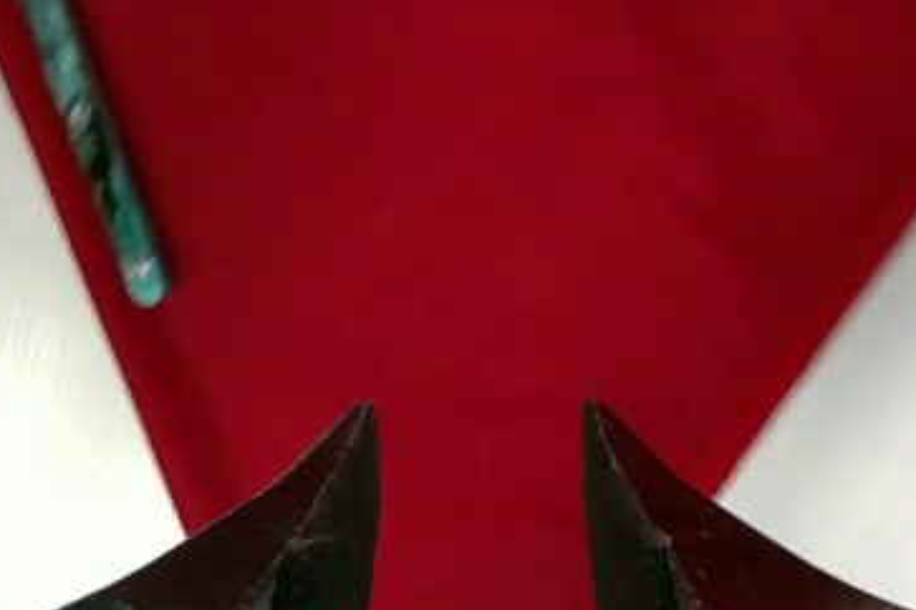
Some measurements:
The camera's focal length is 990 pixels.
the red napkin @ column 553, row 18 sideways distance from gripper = right by 0.02 m
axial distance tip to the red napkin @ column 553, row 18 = 0.13 m
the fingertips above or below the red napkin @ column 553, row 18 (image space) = below
